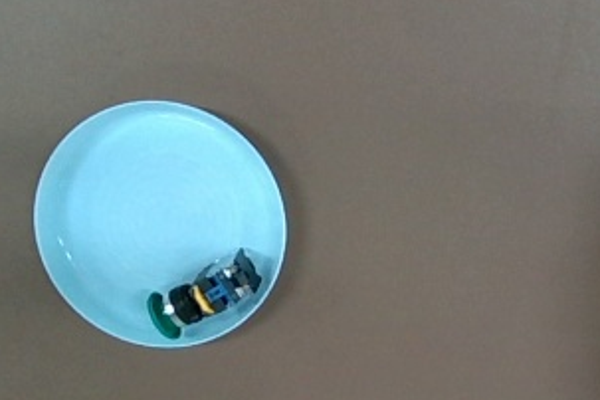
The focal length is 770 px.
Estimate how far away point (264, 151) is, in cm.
56.6
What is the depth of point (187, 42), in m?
0.551
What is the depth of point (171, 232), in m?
0.576
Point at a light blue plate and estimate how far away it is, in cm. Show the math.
Location: (151, 191)
Endpoints: (70, 133), (250, 314)
Apparent size = sqrt((250 - 70)^2 + (314 - 133)^2) = 255 px
Physical size ≈ 18.4 cm
Distance = focal length * physical size / apparent size = 770 * 18.4 / 255 = 55.6 cm
